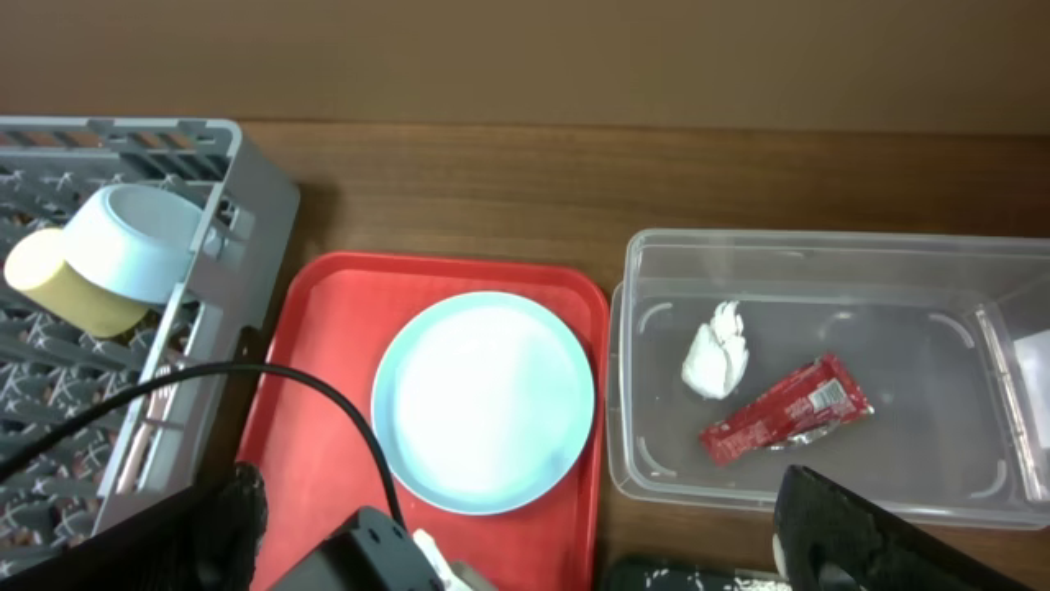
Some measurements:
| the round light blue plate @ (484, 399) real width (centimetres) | 18 |
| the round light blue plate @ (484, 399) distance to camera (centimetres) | 46 |
